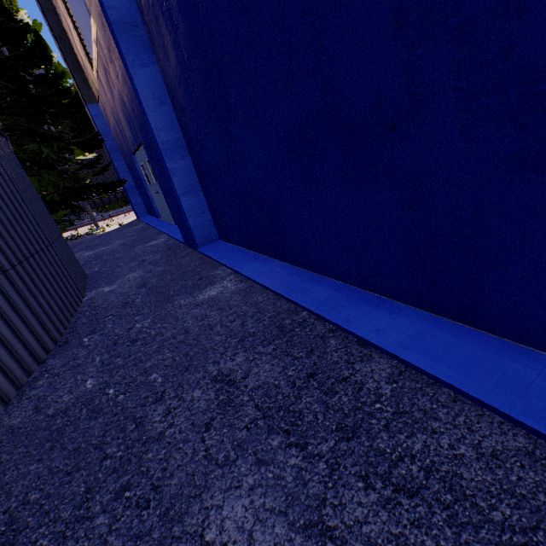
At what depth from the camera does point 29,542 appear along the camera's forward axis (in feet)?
4.41

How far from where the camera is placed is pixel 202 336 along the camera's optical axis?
8.54ft

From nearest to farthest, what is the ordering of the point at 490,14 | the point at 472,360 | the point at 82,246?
the point at 490,14, the point at 472,360, the point at 82,246

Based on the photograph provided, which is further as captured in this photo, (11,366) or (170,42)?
(170,42)

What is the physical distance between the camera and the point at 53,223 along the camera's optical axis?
507 cm

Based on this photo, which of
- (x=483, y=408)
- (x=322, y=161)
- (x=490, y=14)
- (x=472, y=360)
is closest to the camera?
(x=490, y=14)

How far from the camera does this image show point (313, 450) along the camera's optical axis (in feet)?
4.57

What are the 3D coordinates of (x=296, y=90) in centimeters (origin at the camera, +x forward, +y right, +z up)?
(218, 19, 145)

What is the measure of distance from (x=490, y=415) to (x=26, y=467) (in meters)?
2.73

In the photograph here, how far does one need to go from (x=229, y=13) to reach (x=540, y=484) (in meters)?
3.72

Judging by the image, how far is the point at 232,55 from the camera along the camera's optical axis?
267 cm

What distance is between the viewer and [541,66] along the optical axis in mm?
1073

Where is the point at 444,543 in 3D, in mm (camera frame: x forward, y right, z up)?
(981, 615, -973)

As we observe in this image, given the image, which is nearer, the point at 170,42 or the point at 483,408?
the point at 483,408

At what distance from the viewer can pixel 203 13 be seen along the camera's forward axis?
2.77 meters

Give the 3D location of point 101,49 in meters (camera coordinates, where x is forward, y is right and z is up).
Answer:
(7.07, -4.43, 5.80)

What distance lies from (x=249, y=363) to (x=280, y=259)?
181cm

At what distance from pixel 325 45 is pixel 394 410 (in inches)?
90.1

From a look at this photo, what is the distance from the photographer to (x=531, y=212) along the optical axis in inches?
50.7

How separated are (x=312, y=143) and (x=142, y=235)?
8.02 metres

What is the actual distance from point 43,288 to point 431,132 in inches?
171

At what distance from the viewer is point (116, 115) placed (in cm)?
941

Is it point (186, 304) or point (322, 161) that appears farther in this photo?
point (186, 304)
